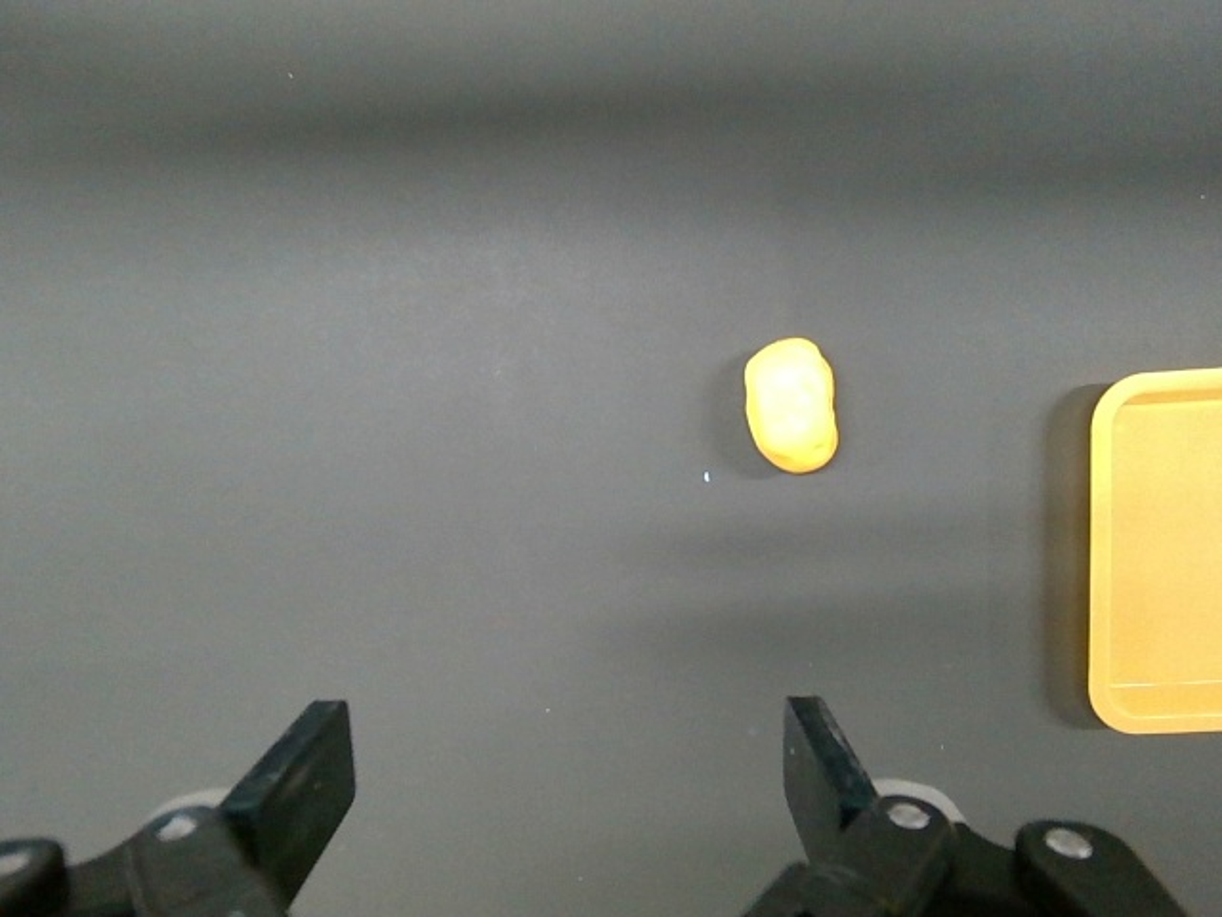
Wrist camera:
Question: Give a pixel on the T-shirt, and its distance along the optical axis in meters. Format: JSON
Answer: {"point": null, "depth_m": null}

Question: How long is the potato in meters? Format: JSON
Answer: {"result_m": 0.095}

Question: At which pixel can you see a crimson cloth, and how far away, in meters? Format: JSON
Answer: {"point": null, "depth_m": null}

